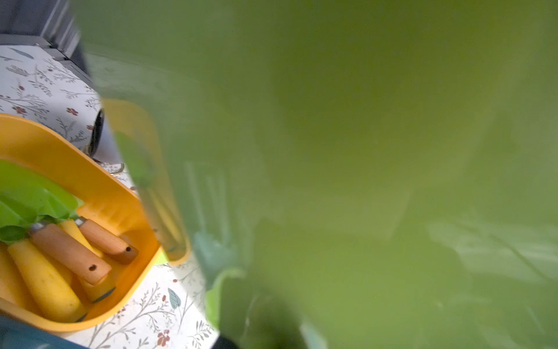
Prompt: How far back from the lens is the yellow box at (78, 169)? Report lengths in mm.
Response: Around 282 mm.

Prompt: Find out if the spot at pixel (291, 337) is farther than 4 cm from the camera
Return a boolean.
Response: True

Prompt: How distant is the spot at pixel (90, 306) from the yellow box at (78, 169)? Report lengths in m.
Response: Just about 0.175 m.

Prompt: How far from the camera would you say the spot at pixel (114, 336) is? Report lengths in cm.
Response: That's 24.1 cm.

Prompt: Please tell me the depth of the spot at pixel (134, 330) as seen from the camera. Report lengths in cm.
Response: About 26.0 cm from the camera.

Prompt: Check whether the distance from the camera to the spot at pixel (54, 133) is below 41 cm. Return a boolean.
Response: True

